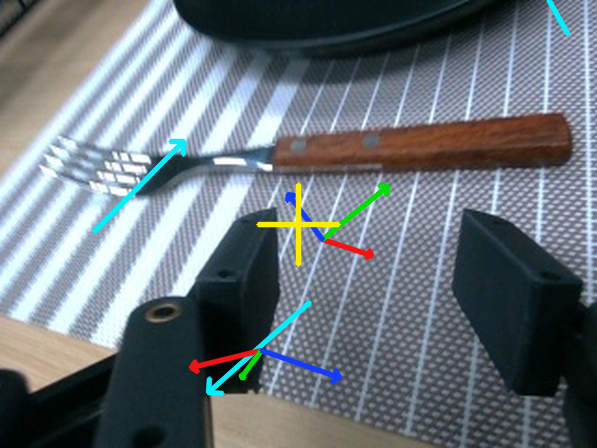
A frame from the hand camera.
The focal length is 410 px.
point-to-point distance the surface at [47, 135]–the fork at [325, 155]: 7.0in
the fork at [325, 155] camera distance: 5.6in
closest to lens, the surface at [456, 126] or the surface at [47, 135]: The surface at [456, 126]
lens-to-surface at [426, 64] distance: 6.5in
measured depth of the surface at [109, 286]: 6.1in
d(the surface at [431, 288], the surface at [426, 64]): 4.0in
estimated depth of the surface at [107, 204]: 7.2in
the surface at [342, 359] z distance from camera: 4.4in
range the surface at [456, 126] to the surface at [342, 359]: 3.2in
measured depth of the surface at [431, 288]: 4.5in
